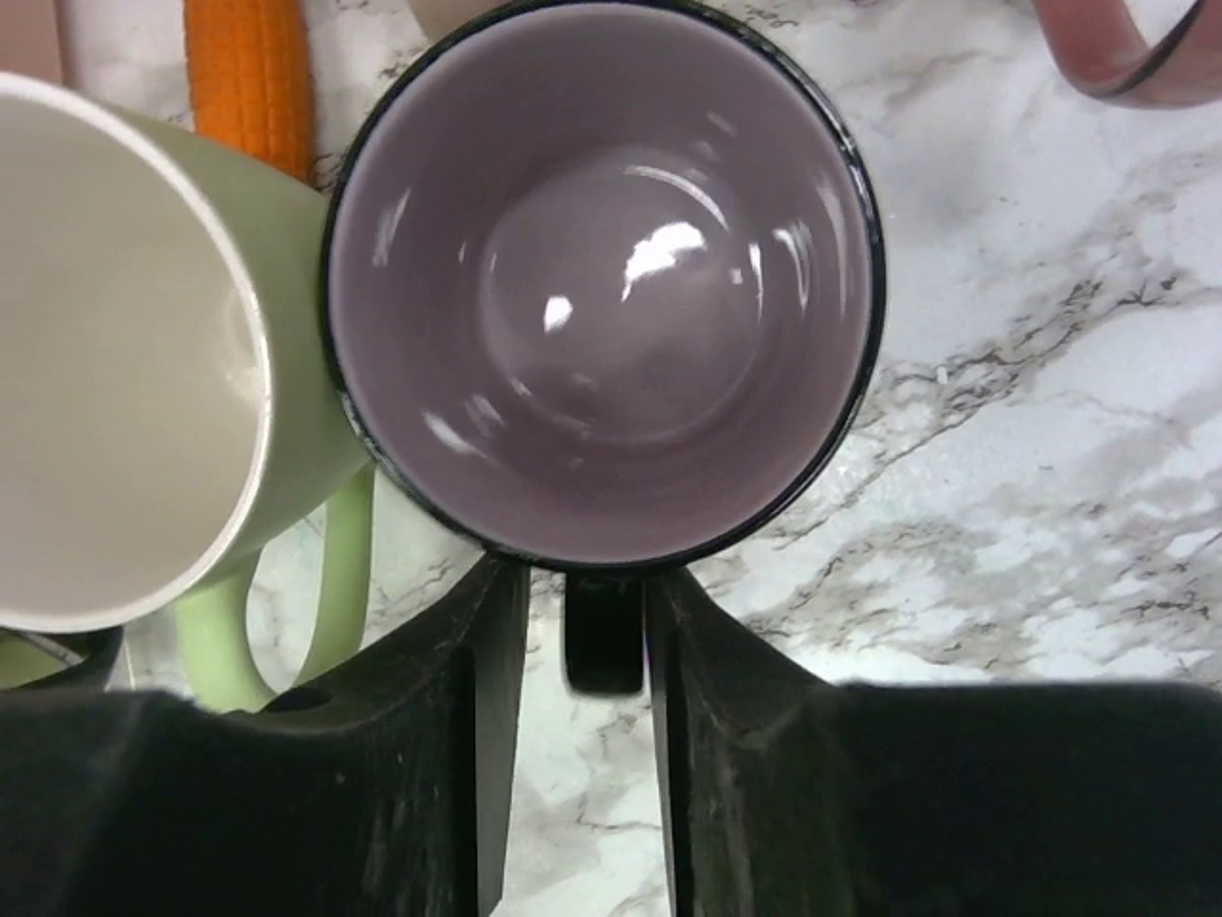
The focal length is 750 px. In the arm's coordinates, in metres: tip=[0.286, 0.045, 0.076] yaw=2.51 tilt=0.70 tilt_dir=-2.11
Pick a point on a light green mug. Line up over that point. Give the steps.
Light green mug: pixel (176, 428)
Where the gripper would land: (587, 562)
Error right in the picture ≈ -0.098 m
Error up in the picture ≈ 0.025 m
Picture right, in the arm's axes = (cos(yaw), sin(yaw)) = (cos(2.51), sin(2.51)) = (-0.807, 0.590)
Picture up, in the arm's axes = (-sin(yaw), cos(yaw)) = (-0.590, -0.807)
Move = error right × picture right + error up × picture up = -0.098 × (-0.807, 0.590) + 0.025 × (-0.590, -0.807) = (0.064, -0.078) m
Target = tip + move = (0.286, 0.045) + (0.064, -0.078) = (0.350, -0.033) m
Distance to move = √(0.064² + (-0.078)²) = 0.101 m
Lined up before the move (within 0.02 m)? 0.101 ≥ 0.02, so no
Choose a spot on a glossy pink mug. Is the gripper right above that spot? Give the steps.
Glossy pink mug: pixel (1104, 56)
Where the gripper would land: (587, 562)
Error right in the picture ≈ 0.086 m
Error up in the picture ≈ 0.088 m
Picture right, in the arm's axes = (cos(yaw), sin(yaw)) = (cos(2.51), sin(2.51)) = (-0.807, 0.590)
Picture up, in the arm's axes = (-sin(yaw), cos(yaw)) = (-0.590, -0.807)
Move = error right × picture right + error up × picture up = 0.086 × (-0.807, 0.590) + 0.088 × (-0.590, -0.807) = (-0.121, -0.020) m
Target = tip + move = (0.286, 0.045) + (-0.121, -0.020) = (0.165, 0.025) m
Distance to move = √((-0.121)² + (-0.020)²) = 0.123 m
Lined up (within 0.02 m)? 0.123 ≥ 0.02, so no
